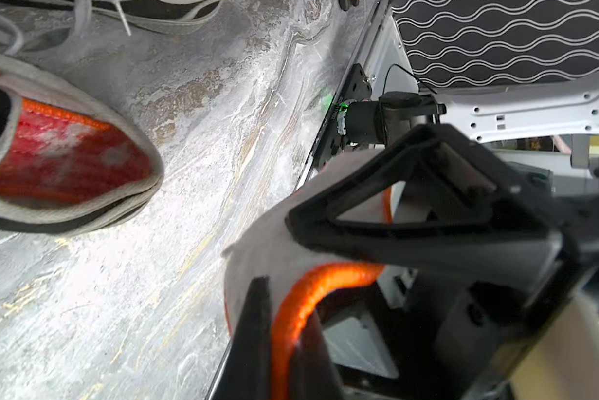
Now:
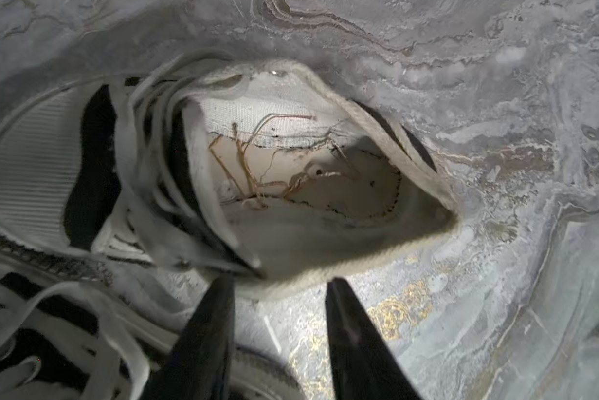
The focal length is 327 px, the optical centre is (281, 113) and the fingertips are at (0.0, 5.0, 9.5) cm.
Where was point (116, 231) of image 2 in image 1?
out of view
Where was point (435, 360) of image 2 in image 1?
[225, 121]
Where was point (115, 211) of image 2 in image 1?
out of view
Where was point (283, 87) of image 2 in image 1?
out of view
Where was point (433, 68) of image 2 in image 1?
out of view
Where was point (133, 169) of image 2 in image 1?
out of view
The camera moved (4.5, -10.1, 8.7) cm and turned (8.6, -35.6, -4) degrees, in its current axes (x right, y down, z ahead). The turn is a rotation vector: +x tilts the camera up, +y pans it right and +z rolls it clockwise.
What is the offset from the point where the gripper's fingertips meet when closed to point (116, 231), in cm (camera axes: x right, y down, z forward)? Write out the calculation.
In image 1: out of view, so can't triangulate
Estimated depth ≈ 14.6 cm
Right of the camera ≈ -7.4 cm
Down from the camera ≈ 4.9 cm
From the fingertips = (right, down, depth) − fingertips = (-7.4, 4.9, 14.6) − (0.0, 5.0, 9.5) = (-7.4, -0.1, 5.1) cm
Between the fingers? no
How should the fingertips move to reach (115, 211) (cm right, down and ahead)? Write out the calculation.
In image 1: out of view, so can't triangulate
Estimated depth ≈ 14.3 cm
Right of the camera ≈ -7.3 cm
Down from the camera ≈ 4.0 cm
From the fingertips = (right, down, depth) − fingertips = (-7.3, 4.0, 14.3) − (0.0, 5.0, 9.5) = (-7.3, -1.0, 4.8) cm
Between the fingers? no
